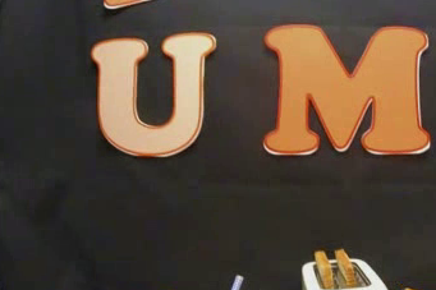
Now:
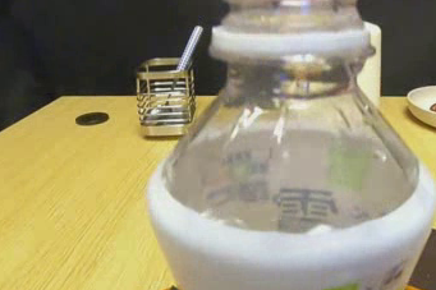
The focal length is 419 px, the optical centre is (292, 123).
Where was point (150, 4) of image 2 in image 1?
[189, 233]
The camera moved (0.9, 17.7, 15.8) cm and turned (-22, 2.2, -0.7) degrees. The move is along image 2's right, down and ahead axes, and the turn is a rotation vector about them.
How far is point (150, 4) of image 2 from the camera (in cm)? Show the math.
Match in image 1: (189, 233)
Lens distortion: too large to triangulate
Depth by eye ~ 69.4 cm
